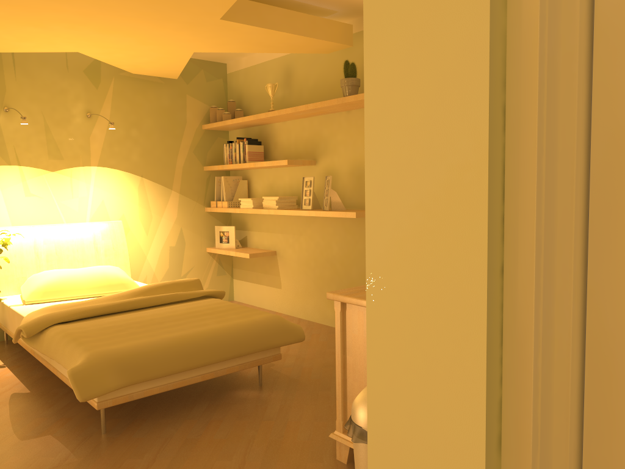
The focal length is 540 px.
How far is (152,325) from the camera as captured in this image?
2934mm

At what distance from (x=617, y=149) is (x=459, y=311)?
451mm

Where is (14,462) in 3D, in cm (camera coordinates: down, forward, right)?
(98, 232, -128)

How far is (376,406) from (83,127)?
159 inches

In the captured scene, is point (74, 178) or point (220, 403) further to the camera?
point (74, 178)

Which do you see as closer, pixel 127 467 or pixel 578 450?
pixel 578 450

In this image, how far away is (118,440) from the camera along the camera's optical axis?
251 cm

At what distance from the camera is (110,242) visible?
15.1ft

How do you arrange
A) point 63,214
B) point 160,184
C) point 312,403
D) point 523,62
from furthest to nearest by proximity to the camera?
point 160,184 → point 63,214 → point 312,403 → point 523,62

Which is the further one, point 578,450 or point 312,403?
point 312,403

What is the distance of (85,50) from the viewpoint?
3.85m

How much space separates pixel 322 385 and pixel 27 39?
9.58ft

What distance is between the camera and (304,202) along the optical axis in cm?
437

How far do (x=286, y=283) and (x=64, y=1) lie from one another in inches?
113

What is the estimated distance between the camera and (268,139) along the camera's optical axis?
195 inches

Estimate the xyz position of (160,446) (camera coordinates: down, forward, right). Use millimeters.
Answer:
(957, 2448, -689)

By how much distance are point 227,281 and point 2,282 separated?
82.6 inches

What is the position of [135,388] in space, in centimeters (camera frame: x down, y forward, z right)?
(72, 255, -83)

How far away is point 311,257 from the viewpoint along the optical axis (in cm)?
462

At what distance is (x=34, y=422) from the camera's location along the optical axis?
2.73 m

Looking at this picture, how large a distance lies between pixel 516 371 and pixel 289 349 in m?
2.87

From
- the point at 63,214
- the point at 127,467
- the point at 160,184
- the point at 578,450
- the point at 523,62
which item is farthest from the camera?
the point at 160,184

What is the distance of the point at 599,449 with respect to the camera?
1.14m
